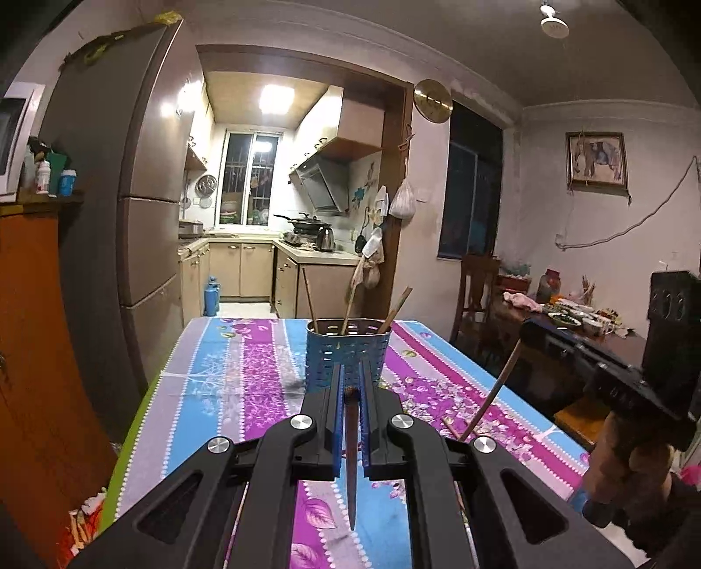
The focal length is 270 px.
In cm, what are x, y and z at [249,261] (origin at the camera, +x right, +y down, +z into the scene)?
(-117.4, -42.3, 298.8)

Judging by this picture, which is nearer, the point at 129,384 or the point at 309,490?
the point at 309,490

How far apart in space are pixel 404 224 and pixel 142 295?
59.60 inches

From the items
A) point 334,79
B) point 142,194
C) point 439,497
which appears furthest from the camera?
point 334,79

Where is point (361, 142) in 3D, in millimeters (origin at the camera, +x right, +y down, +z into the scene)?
(87, -1115, 1710)

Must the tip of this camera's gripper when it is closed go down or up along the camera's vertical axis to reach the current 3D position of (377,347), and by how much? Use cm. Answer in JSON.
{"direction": "down", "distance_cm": 5.0}

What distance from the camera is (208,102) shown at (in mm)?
1981

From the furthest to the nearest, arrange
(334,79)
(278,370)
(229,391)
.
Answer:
1. (334,79)
2. (278,370)
3. (229,391)

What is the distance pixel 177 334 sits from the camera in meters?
1.145

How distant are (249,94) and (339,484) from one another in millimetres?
3020

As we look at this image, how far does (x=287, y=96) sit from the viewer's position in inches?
82.34

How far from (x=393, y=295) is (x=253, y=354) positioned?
132.3 cm

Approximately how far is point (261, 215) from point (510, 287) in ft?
10.167

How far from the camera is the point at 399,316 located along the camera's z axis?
6.199 ft

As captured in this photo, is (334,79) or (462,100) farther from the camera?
(462,100)

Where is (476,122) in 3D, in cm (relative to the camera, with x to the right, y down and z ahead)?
(111.9, -155.2, 181.5)

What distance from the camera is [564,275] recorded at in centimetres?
170.8

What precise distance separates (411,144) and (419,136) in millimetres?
107

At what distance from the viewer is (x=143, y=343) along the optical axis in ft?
2.404

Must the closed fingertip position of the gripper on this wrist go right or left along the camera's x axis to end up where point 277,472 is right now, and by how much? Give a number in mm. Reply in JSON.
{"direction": "left", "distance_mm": 18}

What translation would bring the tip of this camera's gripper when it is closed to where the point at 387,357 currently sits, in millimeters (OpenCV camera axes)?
(95, 115, 534)

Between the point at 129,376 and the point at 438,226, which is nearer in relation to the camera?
the point at 129,376

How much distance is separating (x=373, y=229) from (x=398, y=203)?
1.005ft

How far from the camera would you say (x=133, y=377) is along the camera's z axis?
710 mm

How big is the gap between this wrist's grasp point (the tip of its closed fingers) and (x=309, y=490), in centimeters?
26.4

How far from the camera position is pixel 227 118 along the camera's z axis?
2572mm

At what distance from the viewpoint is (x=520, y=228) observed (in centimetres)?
212.3
